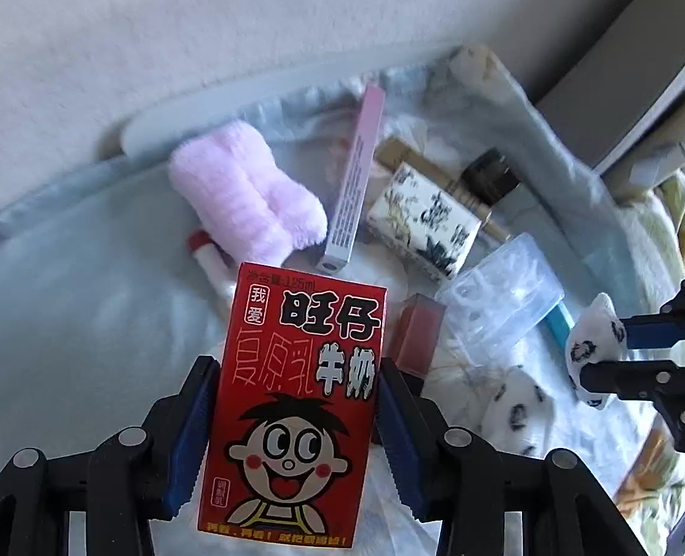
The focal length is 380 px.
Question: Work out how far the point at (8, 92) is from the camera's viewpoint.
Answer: 4.0 inches

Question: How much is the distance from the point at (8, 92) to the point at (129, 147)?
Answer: 3.0 inches

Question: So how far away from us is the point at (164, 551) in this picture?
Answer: 5.2 inches

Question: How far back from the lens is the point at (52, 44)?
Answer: 3.8 inches

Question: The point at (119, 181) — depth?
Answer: 7.4 inches

